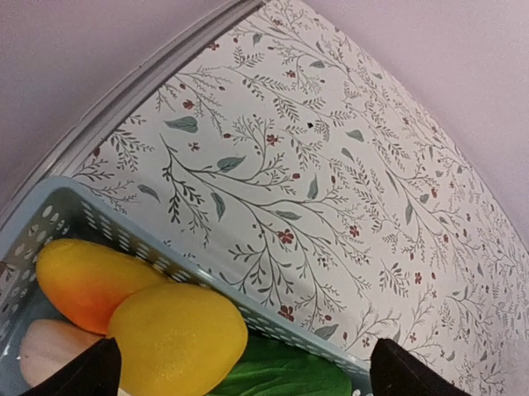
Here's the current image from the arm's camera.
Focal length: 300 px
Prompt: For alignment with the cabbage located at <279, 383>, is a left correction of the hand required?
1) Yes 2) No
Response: 2

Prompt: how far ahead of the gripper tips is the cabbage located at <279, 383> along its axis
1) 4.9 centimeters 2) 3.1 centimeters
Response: 1

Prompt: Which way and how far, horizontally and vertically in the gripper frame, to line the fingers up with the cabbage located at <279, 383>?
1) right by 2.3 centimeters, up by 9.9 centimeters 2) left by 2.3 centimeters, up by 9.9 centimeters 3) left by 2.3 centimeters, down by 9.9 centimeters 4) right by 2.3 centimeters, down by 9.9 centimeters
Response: 4

